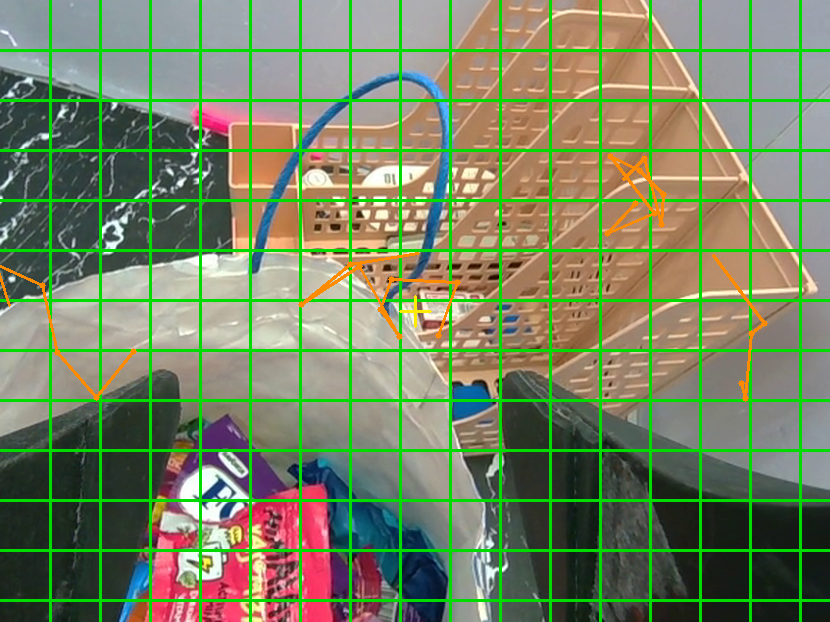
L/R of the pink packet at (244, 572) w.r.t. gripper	left
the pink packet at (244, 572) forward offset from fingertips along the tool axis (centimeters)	0.6
